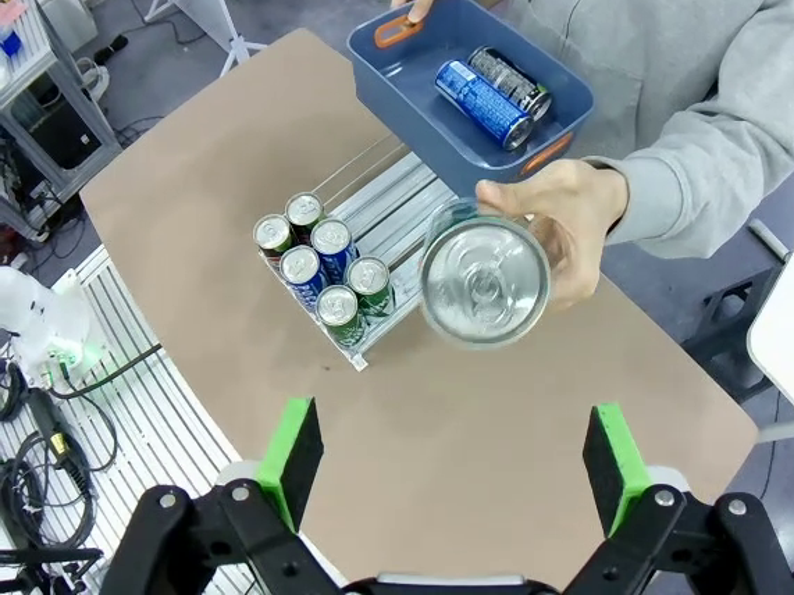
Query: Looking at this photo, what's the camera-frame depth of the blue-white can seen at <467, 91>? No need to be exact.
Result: 23 inches
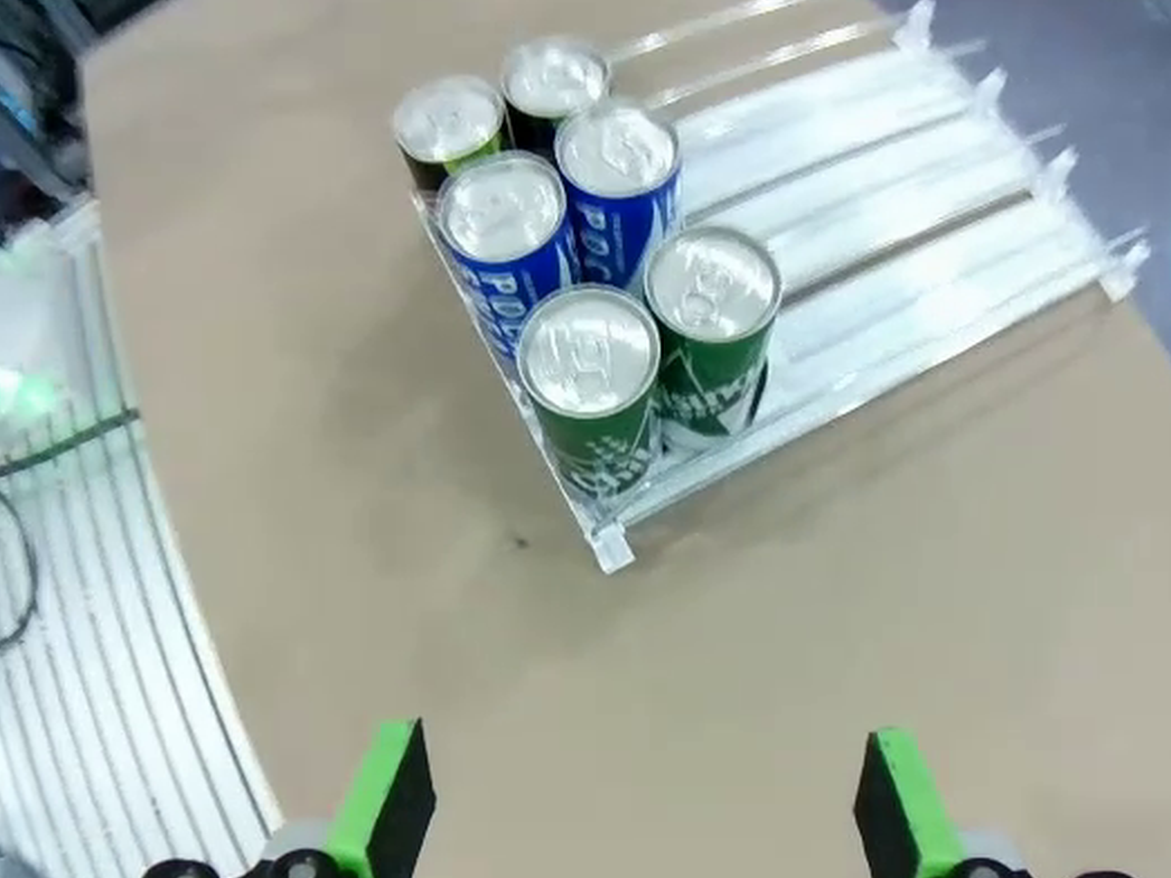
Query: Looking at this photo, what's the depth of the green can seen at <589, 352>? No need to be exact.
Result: 11 inches
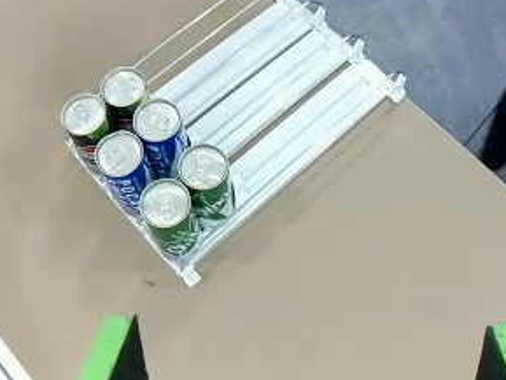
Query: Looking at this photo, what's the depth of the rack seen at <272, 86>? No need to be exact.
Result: 33 inches
